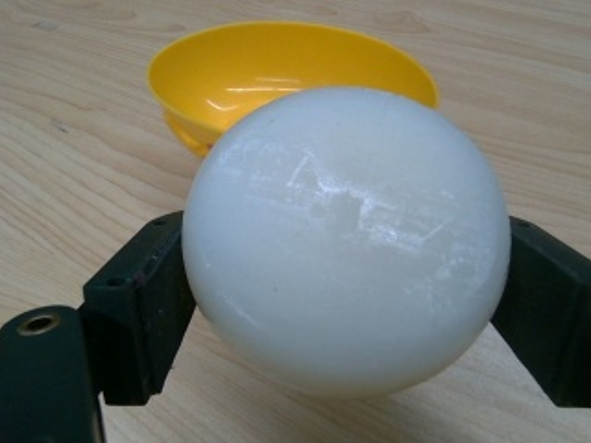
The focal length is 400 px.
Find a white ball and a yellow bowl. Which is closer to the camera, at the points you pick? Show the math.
White ball: pixel (348, 220), depth: about 7.0 cm
Yellow bowl: pixel (239, 63), depth: about 20.2 cm
Compare the depths: 7.0 < 20.2
Closer: white ball
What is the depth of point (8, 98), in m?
0.27
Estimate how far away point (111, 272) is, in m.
0.07
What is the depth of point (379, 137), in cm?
7.5
